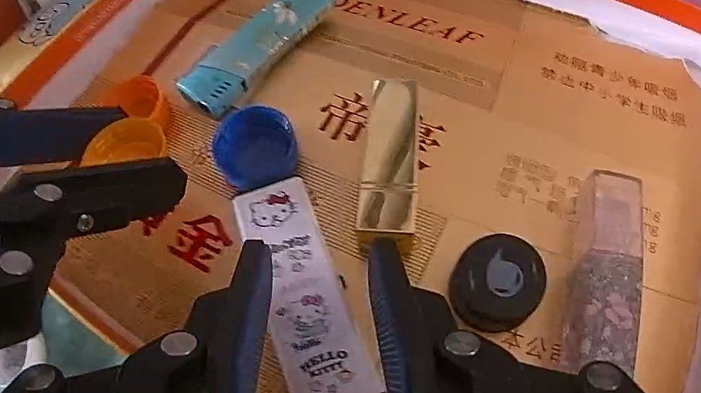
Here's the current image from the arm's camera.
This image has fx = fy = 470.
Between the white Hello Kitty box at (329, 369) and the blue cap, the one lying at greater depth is the blue cap.
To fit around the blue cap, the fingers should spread 0.030 metres.
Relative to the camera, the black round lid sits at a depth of 0.125 metres.
